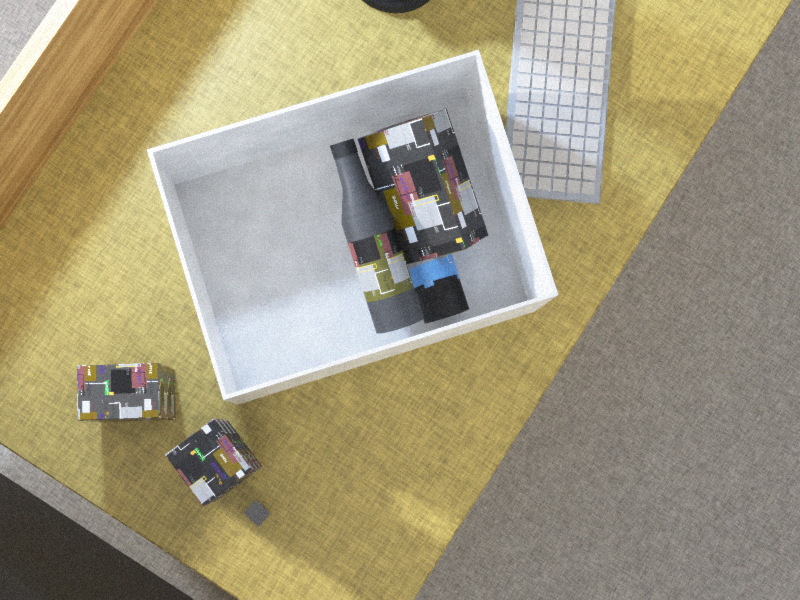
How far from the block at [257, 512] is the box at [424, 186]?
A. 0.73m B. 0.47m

B.

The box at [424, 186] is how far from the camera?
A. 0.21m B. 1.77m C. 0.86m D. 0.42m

B.

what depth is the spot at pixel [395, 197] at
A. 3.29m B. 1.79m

B.

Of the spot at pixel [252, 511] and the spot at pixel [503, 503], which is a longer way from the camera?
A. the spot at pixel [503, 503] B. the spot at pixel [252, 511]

A.

